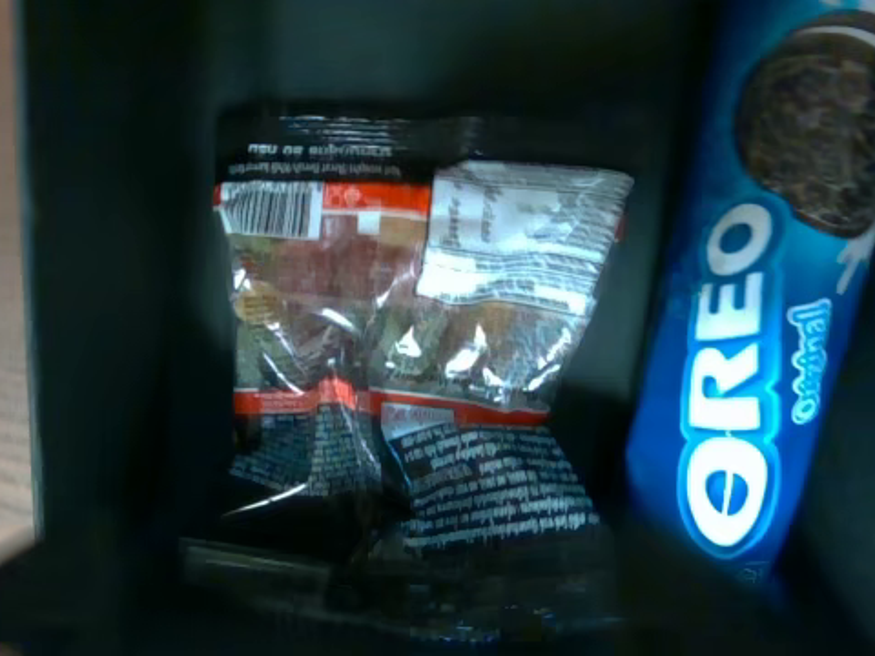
fingertip-to-Oreo pack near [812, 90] lateral offset: Right 99 millimeters
end effector to the Oreo pack axial: 66 millimeters
